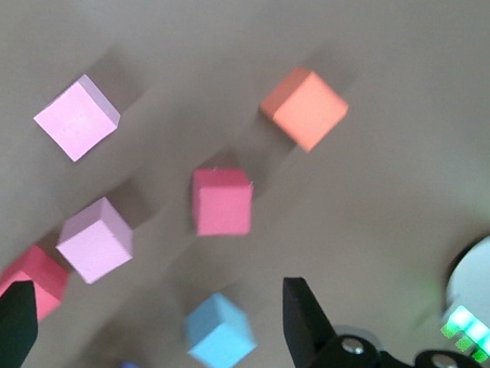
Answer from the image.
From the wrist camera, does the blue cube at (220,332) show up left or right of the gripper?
Easy: right.
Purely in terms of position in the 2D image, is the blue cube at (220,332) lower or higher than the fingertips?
In the 2D image, the blue cube at (220,332) appears lower than the fingertips.
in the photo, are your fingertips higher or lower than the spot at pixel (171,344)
The fingertips are higher in the photo.
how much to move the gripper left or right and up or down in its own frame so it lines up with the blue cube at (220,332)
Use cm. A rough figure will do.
To center the blue cube at (220,332) on the tool axis, the gripper moves 5cm to the right and 22cm down.
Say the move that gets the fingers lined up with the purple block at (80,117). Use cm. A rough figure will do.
10cm to the left and 5cm up, then it's aligned.
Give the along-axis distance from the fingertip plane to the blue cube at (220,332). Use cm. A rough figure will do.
33cm more.
